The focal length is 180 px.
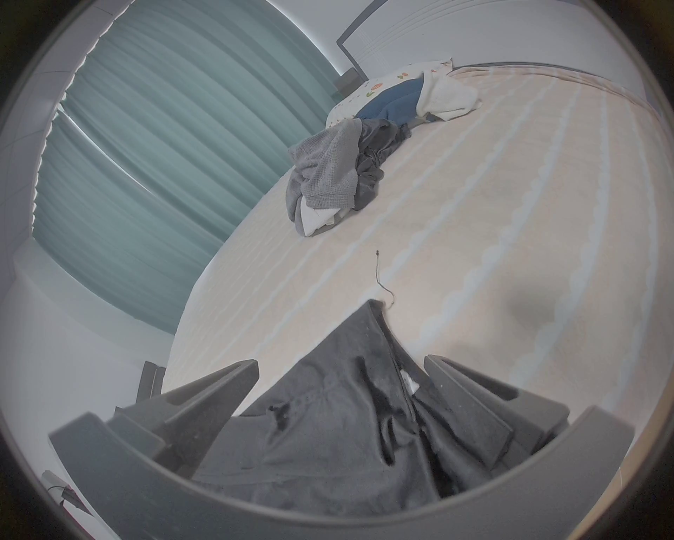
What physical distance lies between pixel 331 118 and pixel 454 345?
3.971 feet

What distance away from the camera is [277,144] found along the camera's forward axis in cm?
119.1

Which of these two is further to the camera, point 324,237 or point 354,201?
point 324,237

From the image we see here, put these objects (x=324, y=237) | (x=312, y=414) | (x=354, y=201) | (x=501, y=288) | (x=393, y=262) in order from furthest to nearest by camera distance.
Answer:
(x=324, y=237) → (x=354, y=201) → (x=393, y=262) → (x=312, y=414) → (x=501, y=288)

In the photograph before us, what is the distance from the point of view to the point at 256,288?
1.310ft

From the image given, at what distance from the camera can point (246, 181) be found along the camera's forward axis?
1.274 meters

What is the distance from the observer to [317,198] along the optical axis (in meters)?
0.280

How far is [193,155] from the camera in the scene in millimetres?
996

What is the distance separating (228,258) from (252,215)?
300 millimetres

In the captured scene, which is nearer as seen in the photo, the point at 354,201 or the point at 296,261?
the point at 354,201

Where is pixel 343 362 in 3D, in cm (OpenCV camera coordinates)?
(0.6, 8.6, 16.0)

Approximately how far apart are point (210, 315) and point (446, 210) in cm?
71.3

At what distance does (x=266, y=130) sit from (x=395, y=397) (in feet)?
5.282

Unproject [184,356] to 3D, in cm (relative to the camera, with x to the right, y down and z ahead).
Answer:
(-62.8, 35.2, 56.9)

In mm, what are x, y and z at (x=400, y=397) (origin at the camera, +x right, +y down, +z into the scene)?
(47, 95, 115)

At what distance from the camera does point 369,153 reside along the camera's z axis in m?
0.332

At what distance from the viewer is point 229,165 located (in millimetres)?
1152

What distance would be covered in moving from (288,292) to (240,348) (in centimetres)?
15.4

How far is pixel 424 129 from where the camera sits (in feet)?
1.041

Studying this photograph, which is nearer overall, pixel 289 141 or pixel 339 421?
pixel 339 421

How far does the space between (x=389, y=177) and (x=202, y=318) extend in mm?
789

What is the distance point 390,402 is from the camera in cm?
11.6

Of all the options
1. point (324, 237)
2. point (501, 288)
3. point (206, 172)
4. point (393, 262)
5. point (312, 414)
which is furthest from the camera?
point (206, 172)
